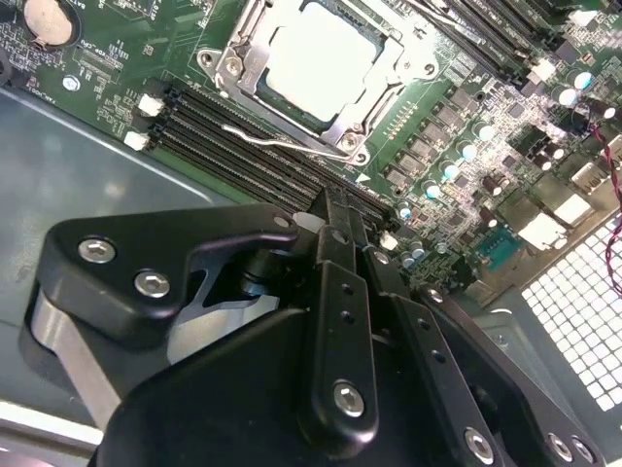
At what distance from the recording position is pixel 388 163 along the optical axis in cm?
21.8

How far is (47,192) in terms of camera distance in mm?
157

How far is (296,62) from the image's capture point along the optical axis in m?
0.180

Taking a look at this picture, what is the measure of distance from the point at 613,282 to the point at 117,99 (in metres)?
0.259

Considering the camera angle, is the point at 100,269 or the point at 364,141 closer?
the point at 100,269

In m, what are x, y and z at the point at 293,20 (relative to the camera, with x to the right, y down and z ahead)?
(-0.007, -0.094, 0.171)

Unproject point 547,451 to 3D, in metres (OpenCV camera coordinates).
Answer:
(0.046, 0.043, 0.074)

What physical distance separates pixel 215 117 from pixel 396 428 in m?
0.174

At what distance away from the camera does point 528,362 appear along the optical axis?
19.0 centimetres

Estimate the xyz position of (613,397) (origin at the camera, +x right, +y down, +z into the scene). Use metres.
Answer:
(0.129, 0.070, 0.162)

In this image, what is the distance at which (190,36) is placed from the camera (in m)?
0.180

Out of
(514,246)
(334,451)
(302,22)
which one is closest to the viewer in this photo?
(334,451)

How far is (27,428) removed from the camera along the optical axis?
0.094 metres

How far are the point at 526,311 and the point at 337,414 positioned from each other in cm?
19.7

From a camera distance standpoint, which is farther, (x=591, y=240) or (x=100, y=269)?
(x=591, y=240)

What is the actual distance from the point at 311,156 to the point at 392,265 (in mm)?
106

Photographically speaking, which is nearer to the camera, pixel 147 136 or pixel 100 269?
pixel 100 269

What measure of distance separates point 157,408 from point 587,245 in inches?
8.85

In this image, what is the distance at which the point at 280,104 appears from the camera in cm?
19.4

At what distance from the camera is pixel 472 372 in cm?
9.7

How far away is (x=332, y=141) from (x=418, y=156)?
49 millimetres

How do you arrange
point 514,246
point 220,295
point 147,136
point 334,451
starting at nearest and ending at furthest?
point 334,451
point 220,295
point 147,136
point 514,246

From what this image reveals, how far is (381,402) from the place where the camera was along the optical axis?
73mm
